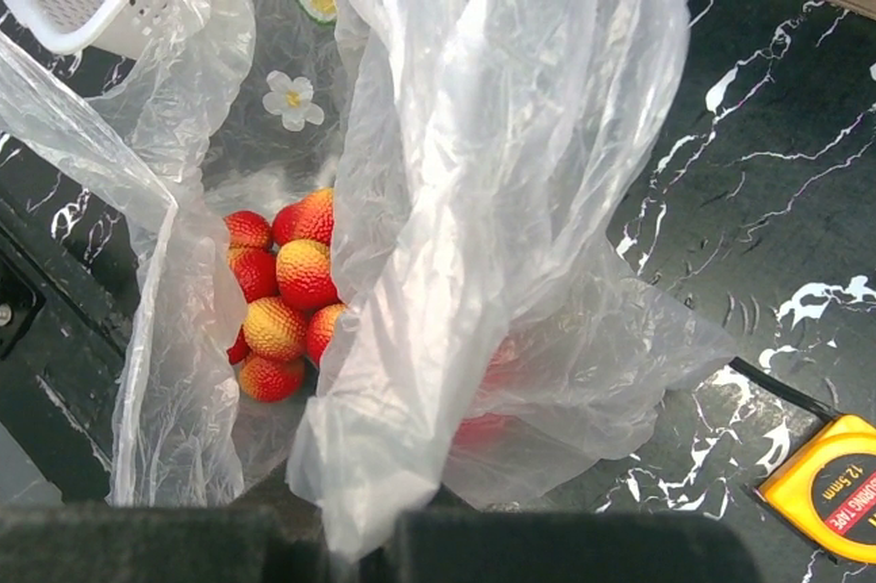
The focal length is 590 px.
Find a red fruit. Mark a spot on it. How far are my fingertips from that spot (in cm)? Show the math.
Where the fingertips would meet: pixel (352, 406), depth ~ 14.9 cm
Red fruit: pixel (249, 260), depth ~ 33.5 cm
Forward = object depth - fingertip depth = 33.5 - 14.9 = 18.6 cm
Right of the fingertips ~ -6.1 cm
Down from the fingertips ~ -5.9 cm
Distance = sqrt(forward**2 + right**2 + down**2) = sqrt(18.6**2 + (-6.1)**2 + (-5.9)**2) = 20.4 cm
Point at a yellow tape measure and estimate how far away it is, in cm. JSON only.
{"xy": [846, 490], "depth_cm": 26.4}
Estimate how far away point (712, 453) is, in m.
0.303
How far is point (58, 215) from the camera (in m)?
0.513
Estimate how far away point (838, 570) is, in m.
0.277
